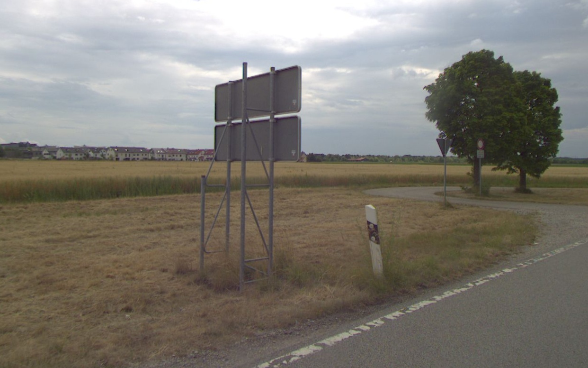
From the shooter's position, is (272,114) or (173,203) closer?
(272,114)

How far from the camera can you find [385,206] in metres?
18.5

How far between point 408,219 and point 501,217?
2.74 meters

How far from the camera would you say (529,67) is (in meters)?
32.9

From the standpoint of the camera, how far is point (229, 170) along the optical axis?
7.38 m

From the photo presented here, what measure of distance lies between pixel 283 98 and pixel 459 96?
23.3 m

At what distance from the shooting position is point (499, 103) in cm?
2753

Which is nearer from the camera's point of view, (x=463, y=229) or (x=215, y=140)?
(x=215, y=140)

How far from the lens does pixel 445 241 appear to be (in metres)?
9.80

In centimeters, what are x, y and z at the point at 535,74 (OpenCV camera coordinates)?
(1627, -714, 3307)

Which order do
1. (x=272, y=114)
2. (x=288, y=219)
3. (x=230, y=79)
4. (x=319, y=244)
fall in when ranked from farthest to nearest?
1. (x=288, y=219)
2. (x=319, y=244)
3. (x=230, y=79)
4. (x=272, y=114)

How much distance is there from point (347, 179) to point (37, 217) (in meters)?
27.0

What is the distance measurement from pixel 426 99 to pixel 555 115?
9.77 meters

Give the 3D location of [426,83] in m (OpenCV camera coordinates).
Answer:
(8.10, -5.94, 29.50)

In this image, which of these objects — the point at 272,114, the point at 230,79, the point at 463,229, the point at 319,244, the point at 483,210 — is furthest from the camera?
the point at 483,210

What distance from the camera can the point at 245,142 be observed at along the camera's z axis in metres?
6.25

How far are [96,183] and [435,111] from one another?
19.9 m

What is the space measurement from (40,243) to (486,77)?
2612cm

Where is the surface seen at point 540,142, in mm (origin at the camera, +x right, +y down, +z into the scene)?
(15897, -2578, 31816)

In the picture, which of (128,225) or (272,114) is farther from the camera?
(128,225)

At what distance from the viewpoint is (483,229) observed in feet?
37.7

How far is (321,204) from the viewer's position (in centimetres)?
1864

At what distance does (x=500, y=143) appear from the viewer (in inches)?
1089
